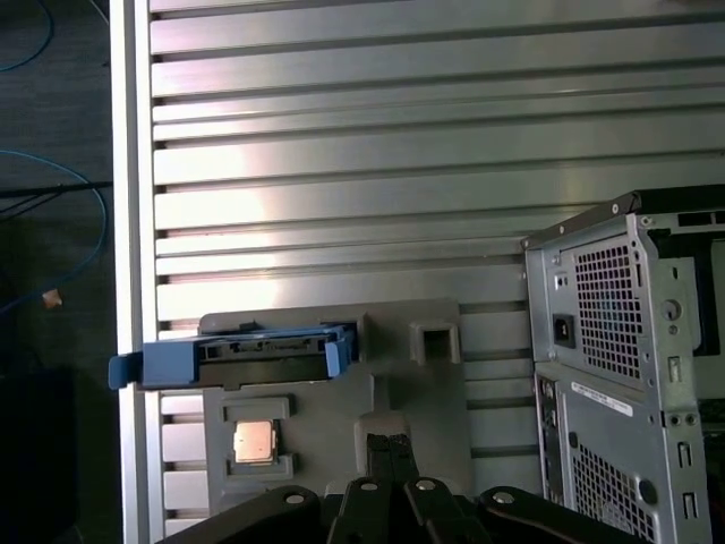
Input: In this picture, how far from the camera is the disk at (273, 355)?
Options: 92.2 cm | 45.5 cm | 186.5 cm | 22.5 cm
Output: 22.5 cm
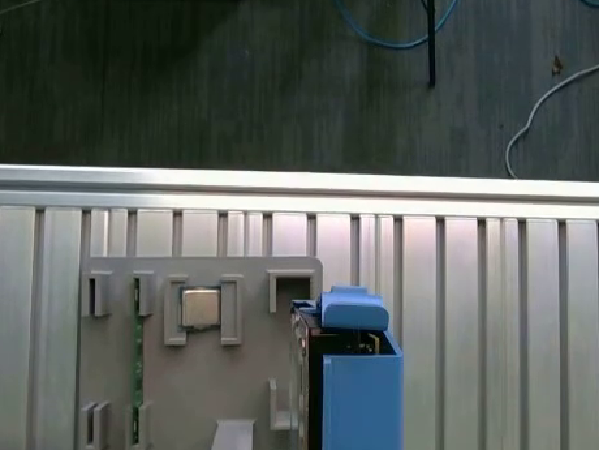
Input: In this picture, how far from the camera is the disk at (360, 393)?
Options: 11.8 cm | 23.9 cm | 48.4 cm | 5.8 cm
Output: 11.8 cm
